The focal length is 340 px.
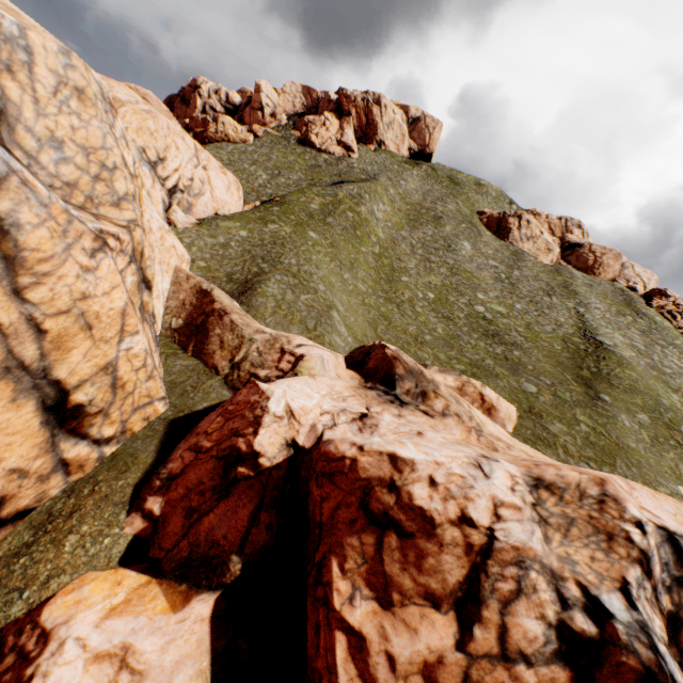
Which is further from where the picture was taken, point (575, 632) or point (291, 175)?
point (291, 175)

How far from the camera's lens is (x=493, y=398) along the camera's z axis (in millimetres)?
22594

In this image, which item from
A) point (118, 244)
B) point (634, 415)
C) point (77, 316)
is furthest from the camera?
point (634, 415)

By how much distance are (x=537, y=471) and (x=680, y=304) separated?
6258cm

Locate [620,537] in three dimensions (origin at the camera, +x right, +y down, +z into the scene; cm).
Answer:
(808, 567, 988)

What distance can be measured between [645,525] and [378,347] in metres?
14.6

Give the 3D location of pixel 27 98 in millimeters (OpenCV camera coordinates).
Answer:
(-9196, -7104, 9992)

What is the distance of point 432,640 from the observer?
8.34 m

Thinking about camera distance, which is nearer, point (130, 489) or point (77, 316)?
point (77, 316)

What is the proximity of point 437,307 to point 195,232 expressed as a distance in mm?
24388

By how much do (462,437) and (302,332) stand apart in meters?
12.1

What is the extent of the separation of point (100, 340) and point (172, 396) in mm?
6222

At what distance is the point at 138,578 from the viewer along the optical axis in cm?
1074

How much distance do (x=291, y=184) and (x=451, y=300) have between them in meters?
34.4

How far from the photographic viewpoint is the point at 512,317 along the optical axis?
3841 centimetres

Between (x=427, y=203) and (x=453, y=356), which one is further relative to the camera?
(x=427, y=203)

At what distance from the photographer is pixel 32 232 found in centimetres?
891

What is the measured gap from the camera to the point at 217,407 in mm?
17359

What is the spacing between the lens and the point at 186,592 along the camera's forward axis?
10.1m

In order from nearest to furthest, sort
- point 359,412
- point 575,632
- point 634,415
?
point 575,632 < point 359,412 < point 634,415

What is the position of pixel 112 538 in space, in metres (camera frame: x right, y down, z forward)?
(-7.78, 6.69, 11.60)

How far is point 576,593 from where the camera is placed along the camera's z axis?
8844 mm

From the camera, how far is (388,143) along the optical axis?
76625 mm
